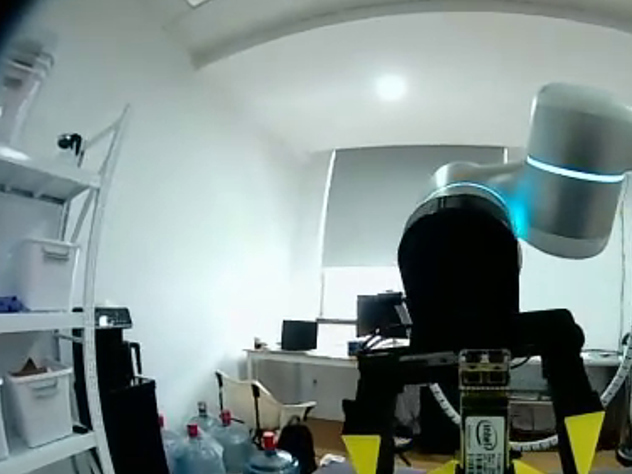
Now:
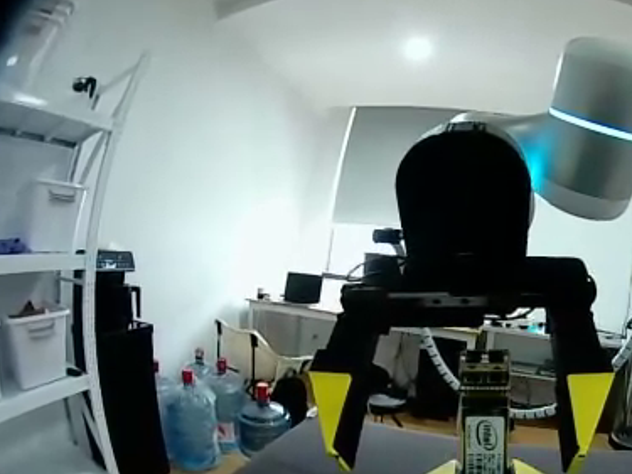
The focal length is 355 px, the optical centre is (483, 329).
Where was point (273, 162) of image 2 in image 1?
[260, 211]
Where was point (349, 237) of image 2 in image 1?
[341, 280]
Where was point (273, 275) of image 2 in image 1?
[269, 324]
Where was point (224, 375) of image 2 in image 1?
[230, 426]
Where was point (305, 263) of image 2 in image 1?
[299, 310]
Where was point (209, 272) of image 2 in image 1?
[206, 324]
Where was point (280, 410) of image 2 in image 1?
[288, 458]
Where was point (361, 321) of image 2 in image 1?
[378, 383]
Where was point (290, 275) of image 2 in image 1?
[285, 323]
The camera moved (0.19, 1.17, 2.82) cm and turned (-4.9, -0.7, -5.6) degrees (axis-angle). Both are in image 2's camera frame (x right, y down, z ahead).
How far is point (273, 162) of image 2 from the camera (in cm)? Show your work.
Same point in image 1: (260, 211)
Lens distortion: too large to triangulate
Depth by eye ≈ 223.3 cm
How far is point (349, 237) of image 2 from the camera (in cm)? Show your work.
Same point in image 1: (341, 280)
Lens distortion: too large to triangulate
Depth by eye ≈ 289.6 cm
